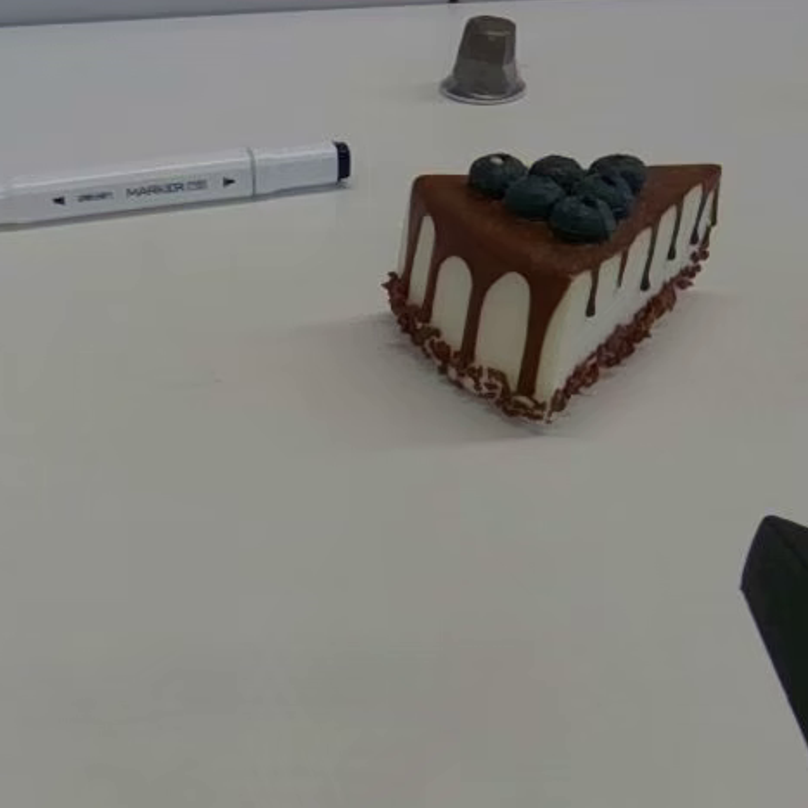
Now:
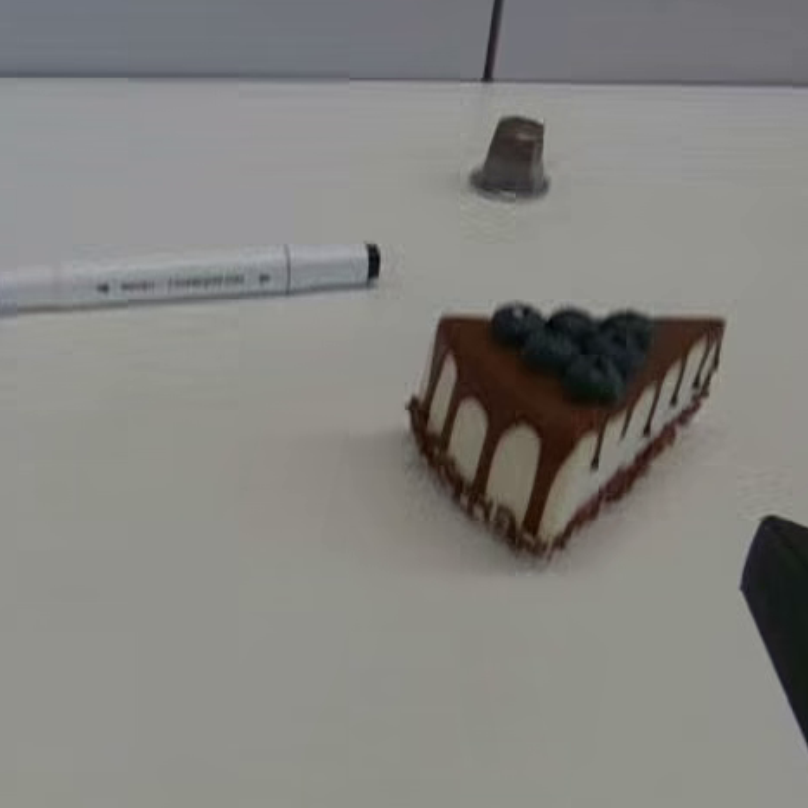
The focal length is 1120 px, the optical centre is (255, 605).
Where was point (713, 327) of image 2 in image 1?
[709, 174]
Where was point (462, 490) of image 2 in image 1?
[449, 361]
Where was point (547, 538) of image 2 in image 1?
[544, 398]
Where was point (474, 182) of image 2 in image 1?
[446, 89]
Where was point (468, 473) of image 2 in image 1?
[454, 339]
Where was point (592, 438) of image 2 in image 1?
[586, 280]
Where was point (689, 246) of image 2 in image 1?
[675, 131]
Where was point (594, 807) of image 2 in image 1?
[615, 660]
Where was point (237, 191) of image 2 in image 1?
[198, 111]
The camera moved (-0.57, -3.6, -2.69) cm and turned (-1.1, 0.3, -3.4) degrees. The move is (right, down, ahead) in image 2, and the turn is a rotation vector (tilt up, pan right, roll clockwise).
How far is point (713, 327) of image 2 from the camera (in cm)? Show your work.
Match in image 1: (709, 174)
Lens distortion: small
Without the rotation = (709, 174) rotated by (1.1, -0.3, 3.4) degrees = (731, 178)
Shift in y = 178 − 327 = -149 px
Pixels from centre = 178 − 605 = -427 px
Depth = (focal length × move down − pixels from centre × move ahead) / shift = (1120 × (-3.6) − (-427) × (-2.69)) / (-149) = (-4032 − 1148.63) / (-149) = -5180.63 / (-149) = 34.8 cm
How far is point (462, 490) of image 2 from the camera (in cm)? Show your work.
Match in image 1: (449, 361)
Lens distortion: small
Without the rotation = (449, 361) rotated by (1.1, -0.3, 3.4) degrees = (459, 350)
Shift in y = 350 − 490 = -140 px
Pixels from centre = 350 − 605 = -255 px
Depth = (focal length × move down − pixels from centre × move ahead) / shift = (1120 × (-3.6) − (-255) × (-2.69)) / (-140) = (-4032 − 685.95) / (-140) = -4717.95 / (-140) = 33.7 cm
